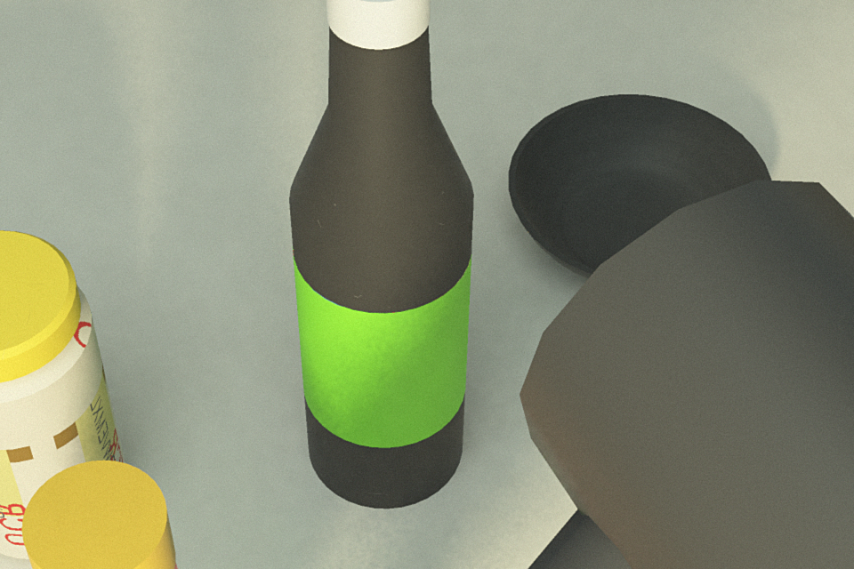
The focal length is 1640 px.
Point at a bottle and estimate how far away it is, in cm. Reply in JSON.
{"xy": [382, 265], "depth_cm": 51.3}
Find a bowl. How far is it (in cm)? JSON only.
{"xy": [621, 172], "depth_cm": 72.7}
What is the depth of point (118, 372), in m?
0.658
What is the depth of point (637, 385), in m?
0.266
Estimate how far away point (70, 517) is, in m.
0.342
